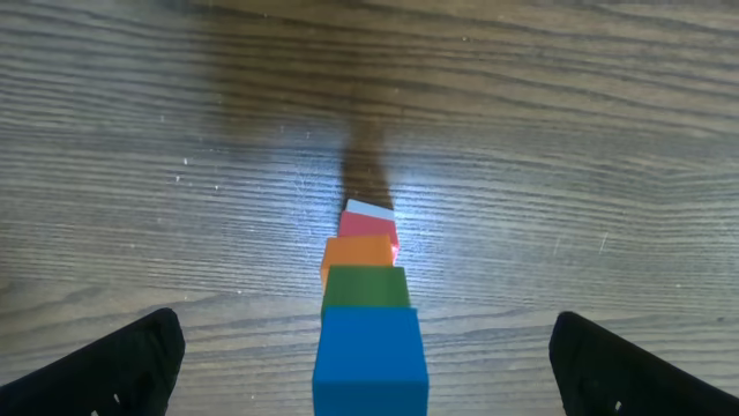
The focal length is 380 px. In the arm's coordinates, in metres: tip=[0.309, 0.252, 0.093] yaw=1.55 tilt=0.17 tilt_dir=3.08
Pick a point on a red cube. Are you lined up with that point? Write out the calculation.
Red cube: pixel (370, 225)
Spot straight below the gripper: (369, 280)
Offset right in the picture ≈ 0.000 m
Offset up in the picture ≈ -0.001 m
Picture right, in the arm's axes = (cos(yaw), sin(yaw)) = (cos(1.55), sin(1.55)) = (0.021, 1.000)
Picture up, in the arm's axes = (-sin(yaw), cos(yaw)) = (-1.000, 0.021)
Move = offset right × picture right + offset up × picture up = 0.000 × (0.021, 1.000) + (-0.001) × (-1.000, 0.021) = (0.001, 0.000) m
Goal = tip + move = (0.309, 0.252) + (0.001, 0.000) = (0.310, 0.252) m
Distance to move = √(0.001² + 0.000²) = 0.001 m
Lined up (within 0.02 m)? 0.001 < 0.02, so yes
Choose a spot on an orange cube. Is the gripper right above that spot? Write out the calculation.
Orange cube: pixel (360, 251)
Spot straight below the gripper: (369, 280)
Offset right in the picture ≈ -0.003 m
Offset up in the picture ≈ 0.000 m
Picture right, in the arm's axes = (cos(yaw), sin(yaw)) = (cos(1.55), sin(1.55)) = (0.021, 1.000)
Picture up, in the arm's axes = (-sin(yaw), cos(yaw)) = (-1.000, 0.021)
Move = offset right × picture right + offset up × picture up = -0.003 × (0.021, 1.000) + 0.000 × (-1.000, 0.021) = (0.000, -0.003) m
Goal = tip + move = (0.309, 0.252) + (0.000, -0.003) = (0.309, 0.249) m
Distance to move = √(0.000² + (-0.003)²) = 0.003 m
Lined up (within 0.02 m)? 0.003 < 0.02, so yes
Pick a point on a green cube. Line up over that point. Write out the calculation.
Green cube: pixel (366, 287)
Spot straight below the gripper: (369, 280)
Offset right in the picture ≈ -0.001 m
Offset up in the picture ≈ -0.002 m
Picture right, in the arm's axes = (cos(yaw), sin(yaw)) = (cos(1.55), sin(1.55)) = (0.021, 1.000)
Picture up, in the arm's axes = (-sin(yaw), cos(yaw)) = (-1.000, 0.021)
Move = offset right × picture right + offset up × picture up = -0.001 × (0.021, 1.000) + (-0.002) × (-1.000, 0.021) = (0.002, -0.001) m
Goal = tip + move = (0.309, 0.252) + (0.002, -0.001) = (0.311, 0.251) m
Distance to move = √(0.002² + (-0.001)²) = 0.002 m
Lined up before the move (within 0.02 m)? 0.002 < 0.02, so yes
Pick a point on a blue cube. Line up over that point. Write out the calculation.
Blue cube: pixel (370, 354)
Spot straight below the gripper: (369, 280)
Offset right in the picture ≈ 0.000 m
Offset up in the picture ≈ -0.008 m
Picture right, in the arm's axes = (cos(yaw), sin(yaw)) = (cos(1.55), sin(1.55)) = (0.021, 1.000)
Picture up, in the arm's axes = (-sin(yaw), cos(yaw)) = (-1.000, 0.021)
Move = offset right × picture right + offset up × picture up = 0.000 × (0.021, 1.000) + (-0.008) × (-1.000, 0.021) = (0.008, 0.000) m
Goal = tip + move = (0.309, 0.252) + (0.008, 0.000) = (0.317, 0.252) m
Distance to move = √(0.008² + 0.000²) = 0.008 m
Lined up before the move (within 0.02 m)? 0.008 < 0.02, so yes
